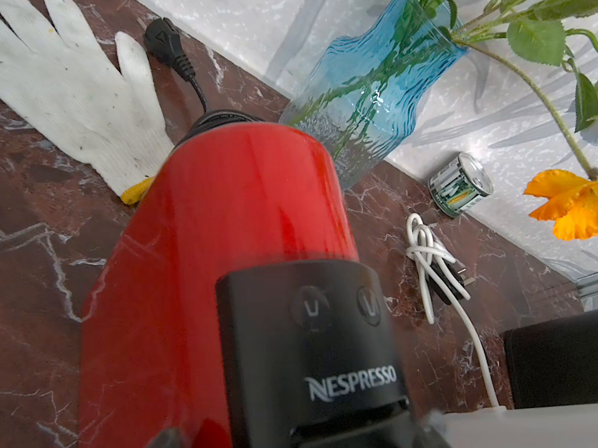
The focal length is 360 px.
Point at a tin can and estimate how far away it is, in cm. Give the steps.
Pixel: (460, 184)
Endpoints: (434, 200), (482, 168)
Span in pixels = sqrt((482 - 434)^2 + (200 - 168)^2) = 58 px
True span: about 8.7 cm
Distance = focal length * true span / span in pixels = 360 * 8.7 / 58 = 54.0 cm
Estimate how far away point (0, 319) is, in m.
0.222
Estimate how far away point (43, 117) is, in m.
0.282
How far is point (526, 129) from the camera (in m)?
0.530
